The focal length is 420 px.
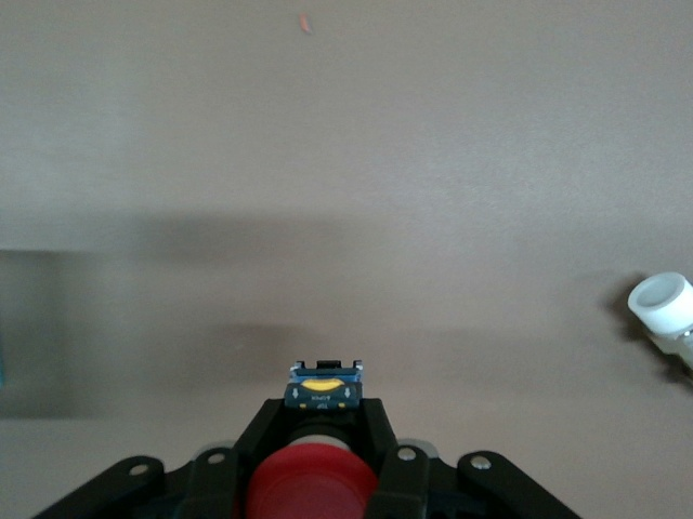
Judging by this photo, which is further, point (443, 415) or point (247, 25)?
point (443, 415)

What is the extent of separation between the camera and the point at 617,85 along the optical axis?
0.840 feet

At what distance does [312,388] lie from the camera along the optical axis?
150 millimetres

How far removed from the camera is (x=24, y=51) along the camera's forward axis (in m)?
0.24

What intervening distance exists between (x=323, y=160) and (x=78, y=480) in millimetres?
273

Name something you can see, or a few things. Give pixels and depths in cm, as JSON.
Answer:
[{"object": "red button", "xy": [312, 490], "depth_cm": 11.0}]

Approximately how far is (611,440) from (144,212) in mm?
350

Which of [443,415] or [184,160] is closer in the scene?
[184,160]

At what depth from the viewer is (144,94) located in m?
0.25

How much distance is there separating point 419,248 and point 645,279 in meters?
0.15

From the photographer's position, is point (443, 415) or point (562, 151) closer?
point (562, 151)

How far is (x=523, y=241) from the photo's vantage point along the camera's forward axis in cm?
26.9

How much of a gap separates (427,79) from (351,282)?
0.13 metres

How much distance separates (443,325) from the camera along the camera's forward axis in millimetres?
276

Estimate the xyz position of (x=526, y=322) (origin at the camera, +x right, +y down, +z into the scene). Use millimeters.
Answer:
(117, 39, 277)

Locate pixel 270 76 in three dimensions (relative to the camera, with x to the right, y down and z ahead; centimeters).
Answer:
(-4.8, -11.2, 24.9)

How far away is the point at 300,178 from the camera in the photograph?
0.26 m

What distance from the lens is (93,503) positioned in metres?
0.10
